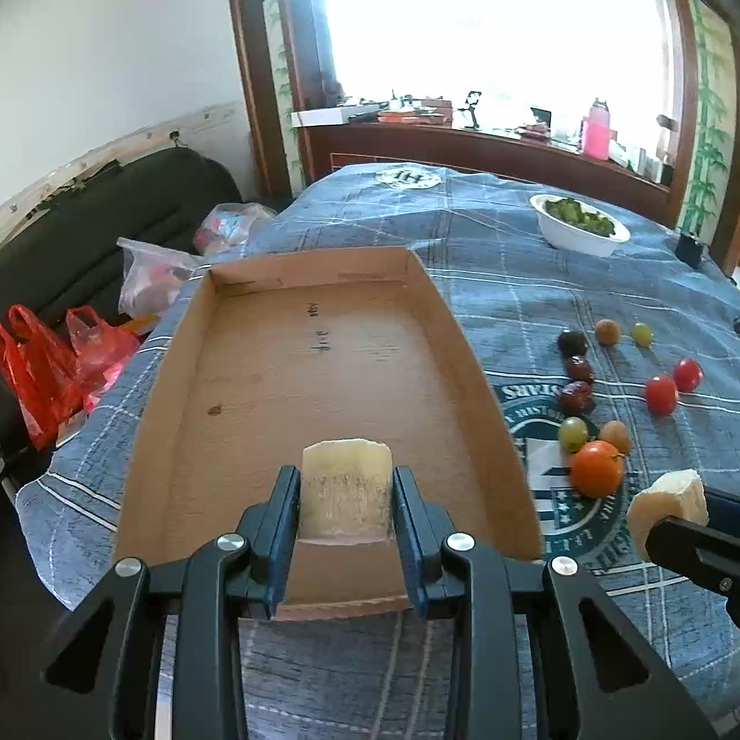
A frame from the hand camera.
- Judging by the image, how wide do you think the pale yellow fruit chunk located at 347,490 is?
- 2.8 centimetres.
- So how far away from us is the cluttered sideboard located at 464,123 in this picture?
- 73.6 centimetres.
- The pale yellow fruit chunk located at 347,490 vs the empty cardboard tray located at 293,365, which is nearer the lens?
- The pale yellow fruit chunk.
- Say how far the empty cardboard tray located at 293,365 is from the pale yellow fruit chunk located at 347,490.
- 16.9 centimetres.
